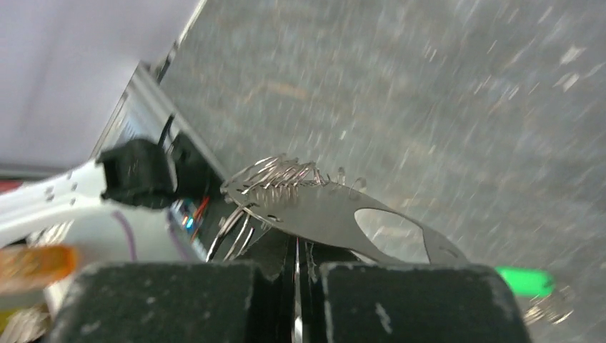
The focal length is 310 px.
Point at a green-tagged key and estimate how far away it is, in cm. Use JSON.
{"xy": [531, 282], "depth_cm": 27.4}
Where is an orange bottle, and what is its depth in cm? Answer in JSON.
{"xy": [34, 267], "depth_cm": 61.7}
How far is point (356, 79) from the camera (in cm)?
38.1
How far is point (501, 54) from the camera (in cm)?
30.5
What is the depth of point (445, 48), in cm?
33.2
